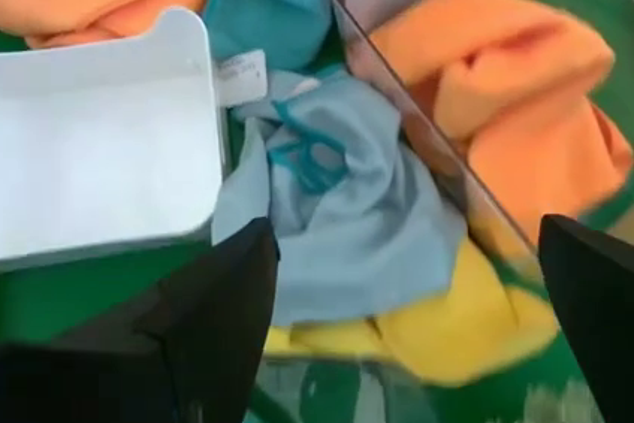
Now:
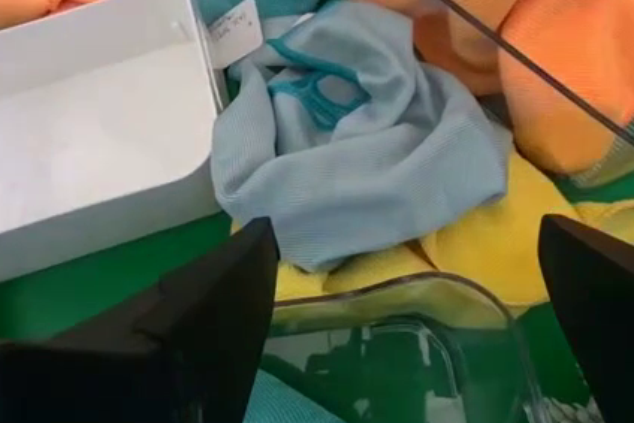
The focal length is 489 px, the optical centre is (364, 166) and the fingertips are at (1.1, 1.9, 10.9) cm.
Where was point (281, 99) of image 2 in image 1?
[278, 172]
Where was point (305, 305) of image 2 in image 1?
[274, 354]
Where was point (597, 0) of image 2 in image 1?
[557, 126]
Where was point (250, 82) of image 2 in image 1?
[253, 150]
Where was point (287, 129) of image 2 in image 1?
[280, 201]
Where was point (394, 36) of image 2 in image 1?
[381, 125]
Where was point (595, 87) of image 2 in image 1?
[540, 200]
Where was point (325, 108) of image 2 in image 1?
[312, 172]
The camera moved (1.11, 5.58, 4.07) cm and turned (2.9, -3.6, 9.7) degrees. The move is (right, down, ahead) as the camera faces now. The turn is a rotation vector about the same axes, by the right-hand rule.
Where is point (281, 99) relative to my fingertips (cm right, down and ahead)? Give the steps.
In image 1: (278, 172)
Lens distortion: small
With the camera's turn undone = (278, 172) rotated by (-2.9, 3.6, -9.7) degrees = (313, 208)
Disparity in y = 208 - 99 = 109 px
Pixels from centre = 208 - 166 = 42 px
Depth = (focal length * move down - pixels from centre * move ahead) / disparity = (489 * 5.58 - 42 * 4.07) / 109 = (2728.62 - 170.94) / 109 = 2557.68 / 109 = 23.5 cm
Right of the camera = (x - centre x) * depth / focal length = (281 - 364) * 23.5 / 489 = -4.0 cm
Down from the camera = (y - centre y) * depth / focal length = (99 - 166) * 23.5 / 489 = -3.2 cm
From the fingertips = (right, down, depth) - fingertips = (-4.0, -3.2, 23.5) - (1.1, 1.9, 10.9) = (-5.1, -5.1, 12.6) cm
Between the fingers? no
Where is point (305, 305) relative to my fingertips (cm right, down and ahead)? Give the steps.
In image 1: (274, 354)
Lens distortion: small
With the camera's turn undone = (274, 354) rotated by (-2.9, 3.6, -9.7) degrees = (339, 392)
Disparity in y = 392 - 305 = 87 px
Pixels from centre = 392 - 166 = 226 px
Depth = (focal length * move down - pixels from centre * move ahead) / disparity = (489 * 5.58 - 226 * 4.07) / 87 = (2728.62 - 919.82) / 87 = 1808.8 / 87 = 20.8 cm
Right of the camera = (x - centre x) * depth / focal length = (305 - 364) * 20.8 / 489 = -2.5 cm
Down from the camera = (y - centre y) * depth / focal length = (305 - 166) * 20.8 / 489 = 5.9 cm
From the fingertips = (right, down, depth) - fingertips = (-2.5, 5.9, 20.8) - (1.1, 1.9, 10.9) = (-3.6, 4.0, 9.9) cm
Between the fingers? no
